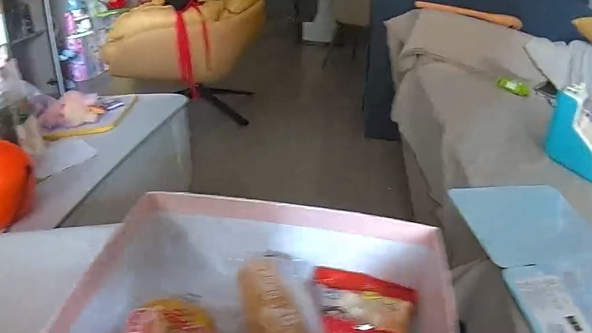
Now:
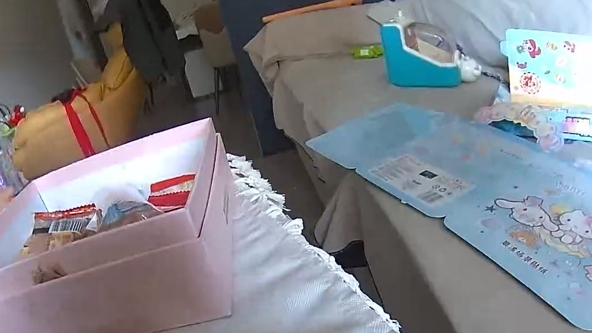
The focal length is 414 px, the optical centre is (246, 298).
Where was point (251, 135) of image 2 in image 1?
[356, 110]
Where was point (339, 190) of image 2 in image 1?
[468, 267]
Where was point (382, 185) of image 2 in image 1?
[528, 314]
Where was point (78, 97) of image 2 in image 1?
[193, 9]
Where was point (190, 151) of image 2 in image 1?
[387, 252]
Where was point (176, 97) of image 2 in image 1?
[288, 34]
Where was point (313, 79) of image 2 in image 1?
[457, 97]
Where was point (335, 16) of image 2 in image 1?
[491, 33]
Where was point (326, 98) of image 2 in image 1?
[472, 133]
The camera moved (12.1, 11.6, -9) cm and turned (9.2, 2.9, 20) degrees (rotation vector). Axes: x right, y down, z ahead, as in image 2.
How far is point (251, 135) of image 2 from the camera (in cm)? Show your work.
Match in image 1: (356, 110)
Lens distortion: too large to triangulate
Estimated depth ≈ 224.4 cm
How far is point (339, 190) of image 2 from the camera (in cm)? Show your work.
Match in image 1: (468, 267)
Lens distortion: too large to triangulate
Estimated depth ≈ 64.7 cm
